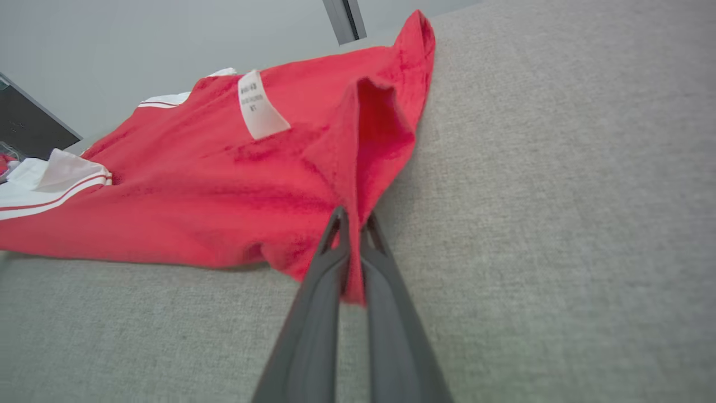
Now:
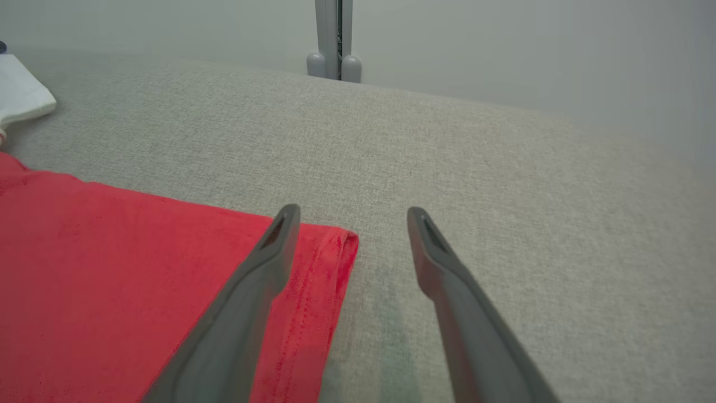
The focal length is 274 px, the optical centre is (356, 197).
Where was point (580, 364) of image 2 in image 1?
[646, 84]
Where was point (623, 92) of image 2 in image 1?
out of view
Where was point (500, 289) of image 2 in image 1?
[551, 69]
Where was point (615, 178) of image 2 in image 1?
out of view
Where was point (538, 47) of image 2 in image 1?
out of view
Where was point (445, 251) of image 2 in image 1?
on the gripper
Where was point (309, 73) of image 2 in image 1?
hidden
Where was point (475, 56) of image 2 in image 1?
out of view
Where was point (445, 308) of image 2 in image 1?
on the gripper
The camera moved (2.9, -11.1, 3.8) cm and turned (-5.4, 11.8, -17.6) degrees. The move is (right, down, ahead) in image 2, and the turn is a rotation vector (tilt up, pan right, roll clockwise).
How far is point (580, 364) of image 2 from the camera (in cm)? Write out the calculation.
In image 1: (646, 84)
Lens distortion: too large to triangulate
Depth ≈ 12.7 cm
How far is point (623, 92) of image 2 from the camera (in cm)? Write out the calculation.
In image 1: out of view, so can't triangulate
Depth ≈ 45.5 cm
